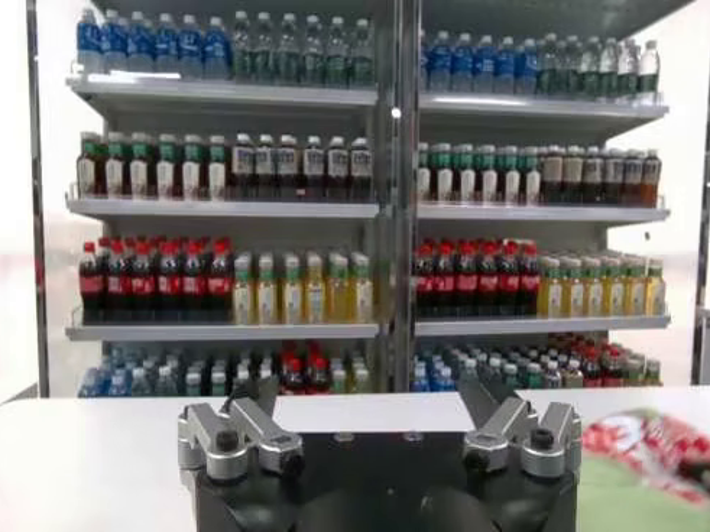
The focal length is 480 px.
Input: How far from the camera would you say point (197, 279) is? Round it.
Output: roughly 4 ft
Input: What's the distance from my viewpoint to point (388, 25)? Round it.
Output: roughly 4 ft
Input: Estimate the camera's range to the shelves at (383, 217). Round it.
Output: roughly 5 ft
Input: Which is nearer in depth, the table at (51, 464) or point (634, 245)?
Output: the table at (51, 464)
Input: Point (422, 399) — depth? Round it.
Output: roughly 2 ft
